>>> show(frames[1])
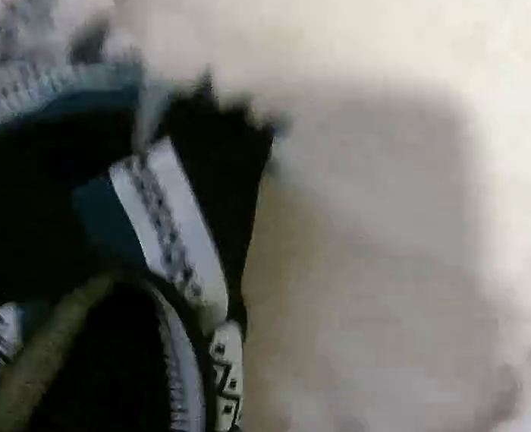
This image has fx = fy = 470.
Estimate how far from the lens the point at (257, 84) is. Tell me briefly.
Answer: Estimated at 0.19 metres.
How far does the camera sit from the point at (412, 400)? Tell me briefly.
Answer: Estimated at 0.16 metres.
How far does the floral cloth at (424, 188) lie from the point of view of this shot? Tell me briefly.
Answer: Estimated at 0.18 metres.
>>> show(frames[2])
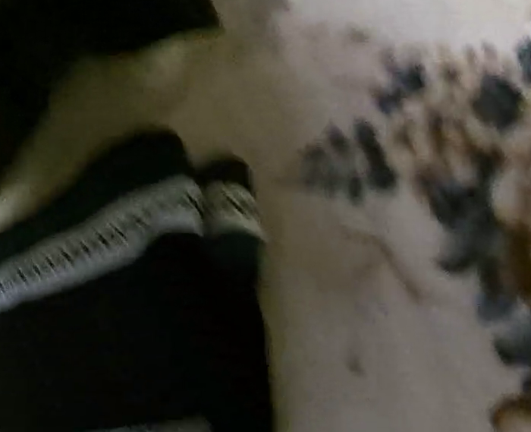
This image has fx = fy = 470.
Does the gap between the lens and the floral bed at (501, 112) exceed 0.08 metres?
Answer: yes
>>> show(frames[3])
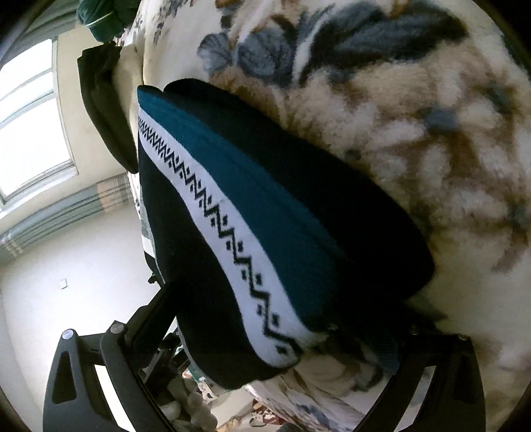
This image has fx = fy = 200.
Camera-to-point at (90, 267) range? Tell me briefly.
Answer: The depth is 1.29 metres.
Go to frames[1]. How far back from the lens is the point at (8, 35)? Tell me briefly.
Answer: 0.20 metres or so.
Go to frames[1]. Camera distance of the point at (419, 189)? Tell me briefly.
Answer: Around 0.18 metres.
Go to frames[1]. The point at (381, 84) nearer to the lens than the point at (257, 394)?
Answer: no
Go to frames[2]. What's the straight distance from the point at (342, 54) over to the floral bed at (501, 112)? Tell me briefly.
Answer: It comes to 0.04 metres.
